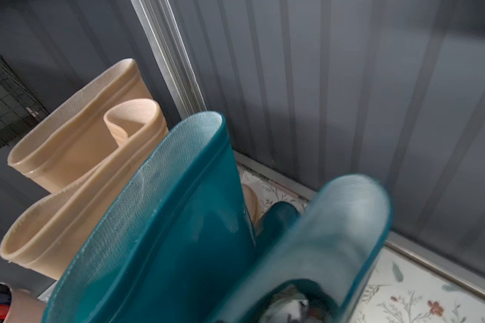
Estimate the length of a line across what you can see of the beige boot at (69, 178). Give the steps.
Real size ≈ 14.7 cm
Edge pixels: (9, 260), (128, 100)
Size in pixels = √((128 - 9)² + (260 - 100)²) = 199 px
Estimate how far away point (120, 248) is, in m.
0.145
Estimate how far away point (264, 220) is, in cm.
40.3
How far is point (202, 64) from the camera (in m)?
0.485
